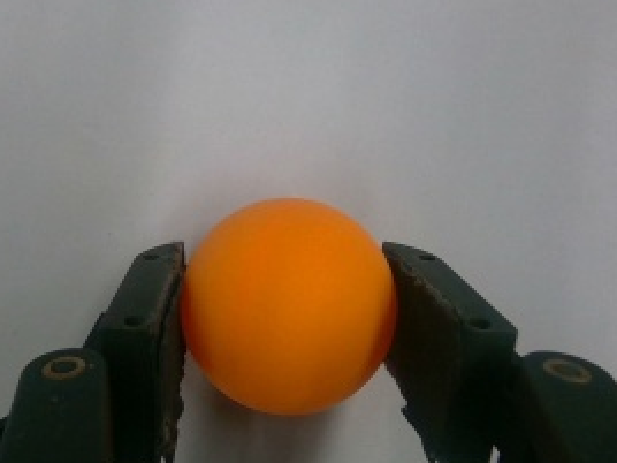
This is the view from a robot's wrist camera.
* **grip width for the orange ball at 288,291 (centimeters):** 3.4
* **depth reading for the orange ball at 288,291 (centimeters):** 7.0
